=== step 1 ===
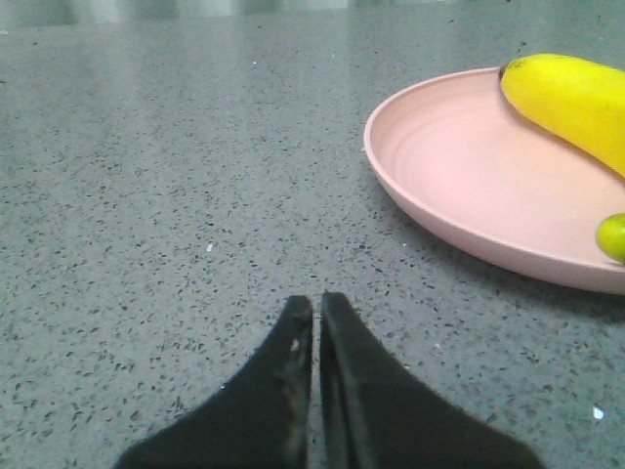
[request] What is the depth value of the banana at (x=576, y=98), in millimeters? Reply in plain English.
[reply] The estimated depth of the banana at (x=576, y=98) from the camera is 251 millimeters.
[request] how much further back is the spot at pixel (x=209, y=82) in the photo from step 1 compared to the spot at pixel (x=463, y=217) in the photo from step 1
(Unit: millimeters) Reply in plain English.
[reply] The camera's distance to the spot at pixel (x=209, y=82) in the photo from step 1 is greater than its distance to the spot at pixel (x=463, y=217) in the photo from step 1 by 191 millimeters.
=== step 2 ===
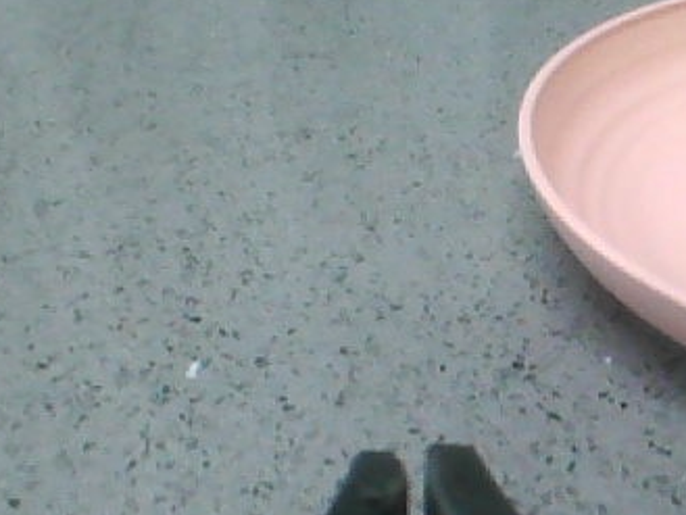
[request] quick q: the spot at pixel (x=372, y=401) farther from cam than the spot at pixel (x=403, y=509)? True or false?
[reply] true
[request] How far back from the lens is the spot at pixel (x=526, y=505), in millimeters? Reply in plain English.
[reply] The camera sees the spot at pixel (x=526, y=505) at a depth of 181 millimeters.
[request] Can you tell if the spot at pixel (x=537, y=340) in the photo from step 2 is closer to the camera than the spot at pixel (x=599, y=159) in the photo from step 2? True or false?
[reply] true
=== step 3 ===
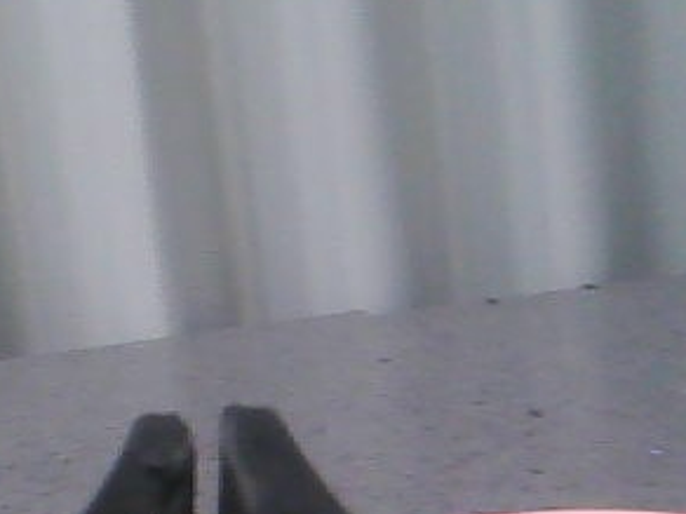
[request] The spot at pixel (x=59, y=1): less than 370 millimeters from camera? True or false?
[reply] false
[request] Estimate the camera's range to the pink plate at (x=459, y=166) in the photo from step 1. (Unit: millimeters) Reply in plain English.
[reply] The scene depth at the pink plate at (x=459, y=166) in the photo from step 1 is 265 millimeters.
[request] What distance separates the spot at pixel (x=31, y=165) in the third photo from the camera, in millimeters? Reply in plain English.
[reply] The depth of the spot at pixel (x=31, y=165) in the third photo is 684 millimeters.
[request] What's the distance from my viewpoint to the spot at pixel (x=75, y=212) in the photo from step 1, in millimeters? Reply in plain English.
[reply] The spot at pixel (x=75, y=212) in the photo from step 1 sits 251 millimeters from the camera.
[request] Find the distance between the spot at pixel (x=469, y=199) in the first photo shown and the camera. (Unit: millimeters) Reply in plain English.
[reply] The spot at pixel (x=469, y=199) in the first photo shown lies at roughly 238 millimeters from the camera.
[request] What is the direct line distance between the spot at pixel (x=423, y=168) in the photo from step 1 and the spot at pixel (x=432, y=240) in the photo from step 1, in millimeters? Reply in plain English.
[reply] The distance from the spot at pixel (x=423, y=168) in the photo from step 1 to the spot at pixel (x=432, y=240) in the photo from step 1 is 58 millimeters.
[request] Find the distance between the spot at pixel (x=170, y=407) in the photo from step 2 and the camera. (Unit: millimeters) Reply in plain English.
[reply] Seen from the camera, the spot at pixel (x=170, y=407) in the photo from step 2 lies at a depth of 213 millimeters.
